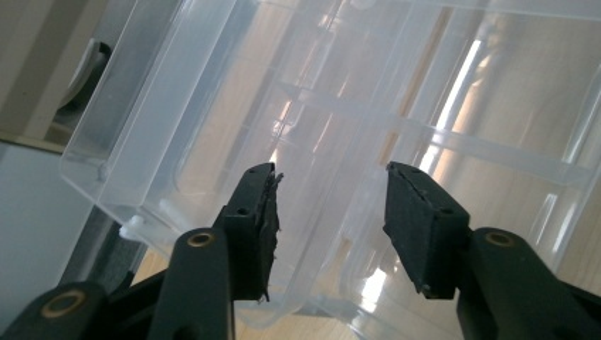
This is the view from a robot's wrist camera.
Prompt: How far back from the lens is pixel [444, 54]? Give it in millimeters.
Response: 290 mm

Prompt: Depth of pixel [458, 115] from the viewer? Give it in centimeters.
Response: 27.4 cm

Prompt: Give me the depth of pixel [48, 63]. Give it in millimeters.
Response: 989 mm

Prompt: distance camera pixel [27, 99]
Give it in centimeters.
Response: 97.6 cm

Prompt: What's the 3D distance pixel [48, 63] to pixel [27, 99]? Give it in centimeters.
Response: 13.6 cm

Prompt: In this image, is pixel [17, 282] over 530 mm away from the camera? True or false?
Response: true

